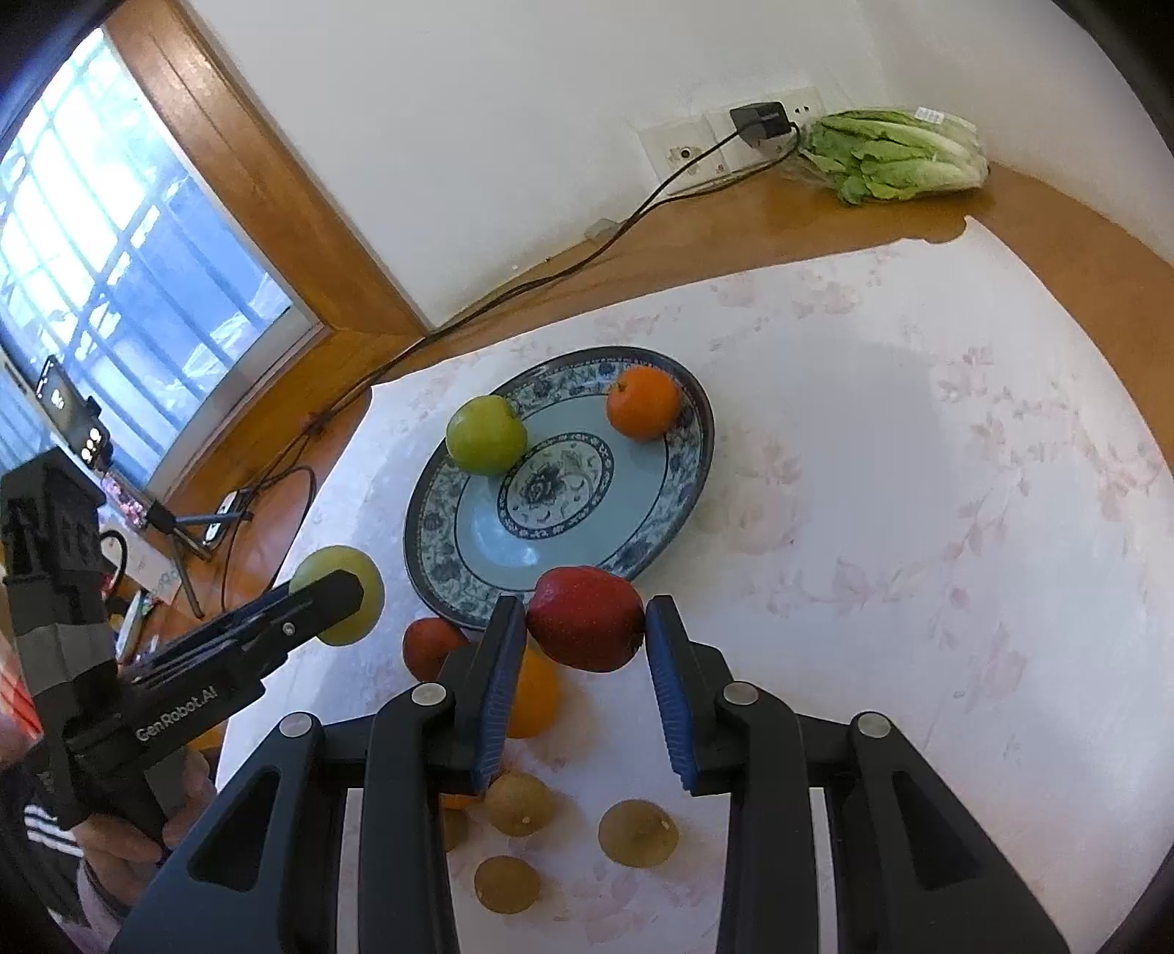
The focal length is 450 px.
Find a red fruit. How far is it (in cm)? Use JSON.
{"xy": [585, 617], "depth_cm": 10.8}
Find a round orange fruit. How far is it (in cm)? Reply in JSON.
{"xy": [646, 395], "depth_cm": 20.1}
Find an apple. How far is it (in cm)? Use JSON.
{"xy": [483, 435], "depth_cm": 23.5}
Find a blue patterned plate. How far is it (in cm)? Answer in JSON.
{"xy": [588, 494], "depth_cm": 21.9}
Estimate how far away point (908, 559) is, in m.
0.134
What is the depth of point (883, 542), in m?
0.143
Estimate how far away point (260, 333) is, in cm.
52.4
